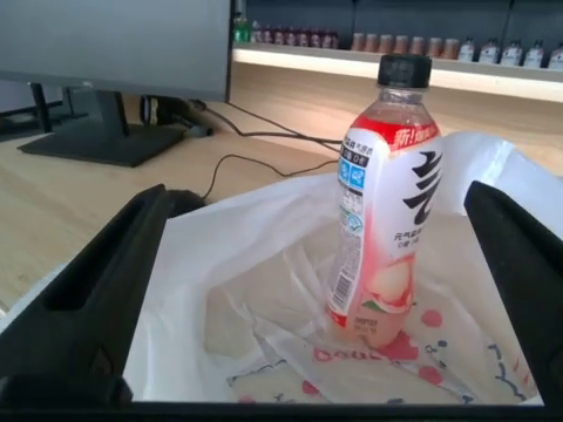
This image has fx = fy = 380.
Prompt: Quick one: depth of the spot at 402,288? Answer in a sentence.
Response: The photo places the spot at 402,288 at a depth of 26.7 centimeters.

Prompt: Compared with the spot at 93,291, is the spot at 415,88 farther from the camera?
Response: yep

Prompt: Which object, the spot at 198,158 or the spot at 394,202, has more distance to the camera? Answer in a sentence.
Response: Of the spot at 198,158 and the spot at 394,202, the more remote from the camera is the spot at 198,158.

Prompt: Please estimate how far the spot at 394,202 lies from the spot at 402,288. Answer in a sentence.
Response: As the crow flies, the spot at 394,202 to the spot at 402,288 is 7.5 centimeters.

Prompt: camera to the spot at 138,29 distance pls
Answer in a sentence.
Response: The distance from the camera to the spot at 138,29 is 60.2 centimeters.

